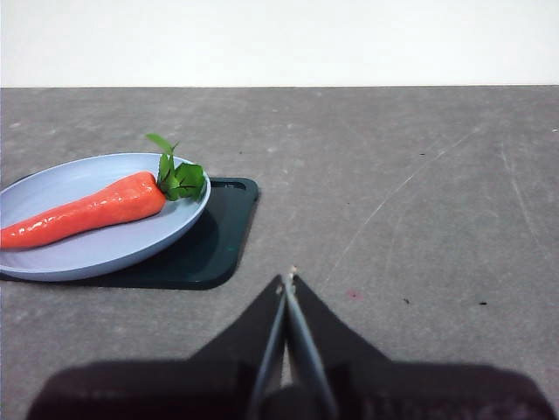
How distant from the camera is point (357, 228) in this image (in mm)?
354

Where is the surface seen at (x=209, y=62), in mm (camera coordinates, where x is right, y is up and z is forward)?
(-140, 265, 716)

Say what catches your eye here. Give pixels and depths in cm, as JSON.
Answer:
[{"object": "smooth red-orange toy carrot", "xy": [88, 211], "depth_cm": 33.1}, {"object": "shallow blue plate", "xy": [52, 257], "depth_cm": 31.9}, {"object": "black mat", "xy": [214, 246], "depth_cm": 33.1}]

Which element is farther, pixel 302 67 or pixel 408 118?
pixel 302 67

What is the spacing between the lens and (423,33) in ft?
2.159

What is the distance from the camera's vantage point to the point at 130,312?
0.922 ft

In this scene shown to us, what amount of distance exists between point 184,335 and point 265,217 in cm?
14.3

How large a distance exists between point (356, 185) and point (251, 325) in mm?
341

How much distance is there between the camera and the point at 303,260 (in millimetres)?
322

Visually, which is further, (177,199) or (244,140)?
(244,140)

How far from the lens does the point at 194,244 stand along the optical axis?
0.333m

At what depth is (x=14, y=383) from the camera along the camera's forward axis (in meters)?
0.235

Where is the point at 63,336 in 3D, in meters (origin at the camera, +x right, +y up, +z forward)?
(-0.149, -0.085, 0.265)

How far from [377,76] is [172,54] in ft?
1.217

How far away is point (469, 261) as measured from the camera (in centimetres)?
31.2

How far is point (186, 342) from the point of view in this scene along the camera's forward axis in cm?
25.8

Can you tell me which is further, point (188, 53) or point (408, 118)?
point (188, 53)

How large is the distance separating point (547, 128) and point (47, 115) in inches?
28.93
